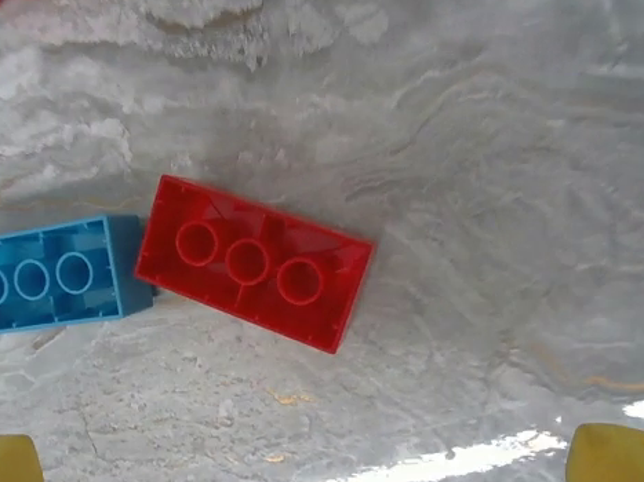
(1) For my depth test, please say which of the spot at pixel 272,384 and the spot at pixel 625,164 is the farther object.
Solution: the spot at pixel 272,384
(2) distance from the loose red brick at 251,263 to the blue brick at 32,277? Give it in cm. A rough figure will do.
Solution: 7 cm
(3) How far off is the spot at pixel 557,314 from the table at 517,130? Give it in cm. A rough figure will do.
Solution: 5 cm
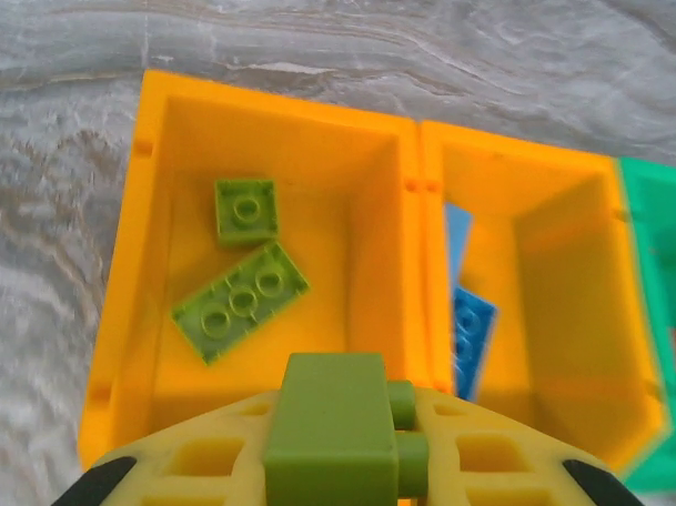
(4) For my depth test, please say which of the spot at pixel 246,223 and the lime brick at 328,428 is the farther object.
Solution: the spot at pixel 246,223
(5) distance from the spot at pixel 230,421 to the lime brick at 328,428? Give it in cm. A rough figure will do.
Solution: 2 cm
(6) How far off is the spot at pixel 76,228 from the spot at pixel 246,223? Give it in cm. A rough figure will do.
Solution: 9 cm
